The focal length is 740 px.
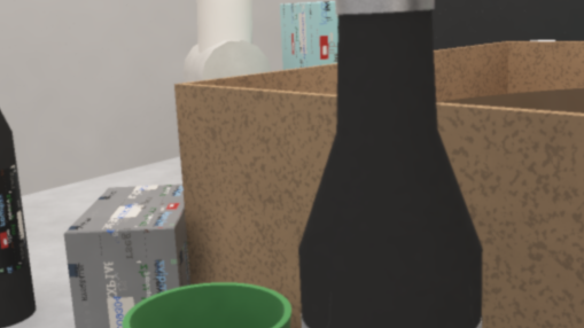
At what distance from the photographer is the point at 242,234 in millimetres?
470

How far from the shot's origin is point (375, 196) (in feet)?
0.727

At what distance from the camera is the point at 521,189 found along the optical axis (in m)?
0.316

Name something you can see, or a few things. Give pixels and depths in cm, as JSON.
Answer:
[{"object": "bottle", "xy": [390, 246], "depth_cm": 21.9}, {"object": "box", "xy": [125, 256], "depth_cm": 49.0}]

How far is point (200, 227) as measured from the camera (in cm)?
50.6

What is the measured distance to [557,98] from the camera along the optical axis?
1.309 ft

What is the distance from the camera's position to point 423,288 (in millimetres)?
219

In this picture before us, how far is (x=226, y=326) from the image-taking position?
36.1 centimetres

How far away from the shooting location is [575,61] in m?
0.703

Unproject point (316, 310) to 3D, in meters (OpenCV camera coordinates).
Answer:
(0.008, 0.046, 0.234)
